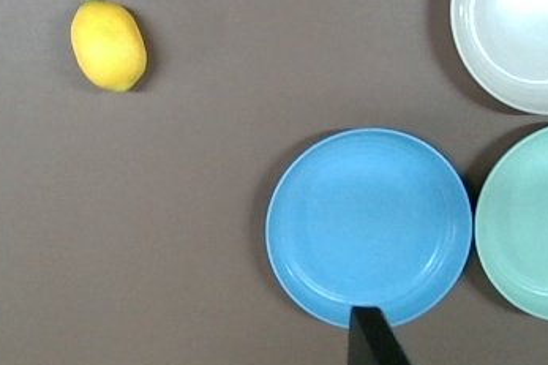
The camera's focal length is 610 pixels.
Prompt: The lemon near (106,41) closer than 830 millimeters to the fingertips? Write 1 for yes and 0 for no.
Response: 1

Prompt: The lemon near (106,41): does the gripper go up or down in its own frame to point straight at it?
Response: up

